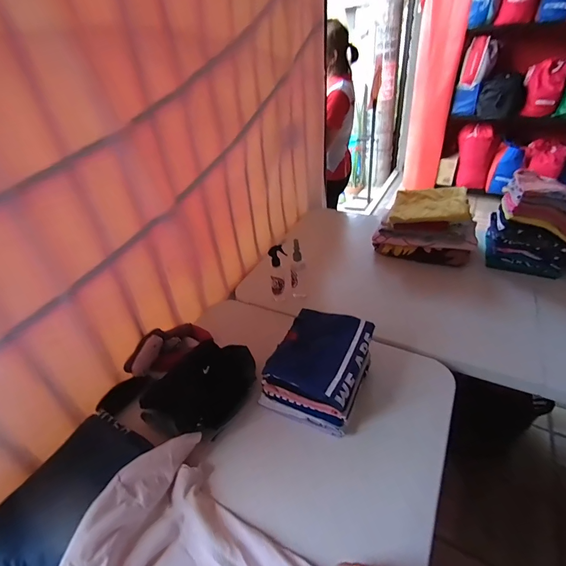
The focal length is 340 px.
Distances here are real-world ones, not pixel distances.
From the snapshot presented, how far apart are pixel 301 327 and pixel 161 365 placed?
38.0cm

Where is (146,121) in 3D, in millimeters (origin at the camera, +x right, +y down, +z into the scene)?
(-310, -368, 779)

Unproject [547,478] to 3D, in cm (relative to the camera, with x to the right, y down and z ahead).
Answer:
(88.7, 65.7, 114.6)

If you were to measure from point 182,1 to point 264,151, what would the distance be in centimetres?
52.7

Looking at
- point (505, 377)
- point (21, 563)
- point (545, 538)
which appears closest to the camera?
point (21, 563)

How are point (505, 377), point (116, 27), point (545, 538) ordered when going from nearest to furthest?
point (116, 27), point (505, 377), point (545, 538)

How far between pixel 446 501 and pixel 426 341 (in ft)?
1.967

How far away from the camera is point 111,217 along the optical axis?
745mm

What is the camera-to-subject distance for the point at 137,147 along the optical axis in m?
0.769

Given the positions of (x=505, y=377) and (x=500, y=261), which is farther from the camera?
(x=500, y=261)

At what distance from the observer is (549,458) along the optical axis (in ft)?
4.060

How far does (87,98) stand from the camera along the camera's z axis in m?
0.651

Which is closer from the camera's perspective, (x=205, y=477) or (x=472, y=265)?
(x=205, y=477)

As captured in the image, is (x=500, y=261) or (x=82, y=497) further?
(x=500, y=261)

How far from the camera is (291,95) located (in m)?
1.316

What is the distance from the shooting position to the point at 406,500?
75.5 cm

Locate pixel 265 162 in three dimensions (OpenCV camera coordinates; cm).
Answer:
(-6.4, -45.0, 127.7)

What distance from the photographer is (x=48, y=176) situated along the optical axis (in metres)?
0.629

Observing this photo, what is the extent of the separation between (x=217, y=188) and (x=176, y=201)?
208 mm

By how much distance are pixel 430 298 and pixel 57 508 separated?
3.718 ft

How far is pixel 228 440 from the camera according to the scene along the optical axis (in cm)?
77.3

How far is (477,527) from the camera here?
116.0 centimetres

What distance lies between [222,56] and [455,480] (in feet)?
5.113
